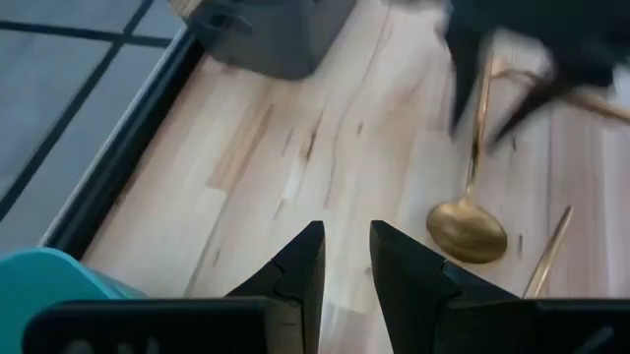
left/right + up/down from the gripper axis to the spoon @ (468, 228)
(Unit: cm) right: 8.8 and down: 4.6
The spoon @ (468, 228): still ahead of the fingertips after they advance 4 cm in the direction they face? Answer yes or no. yes
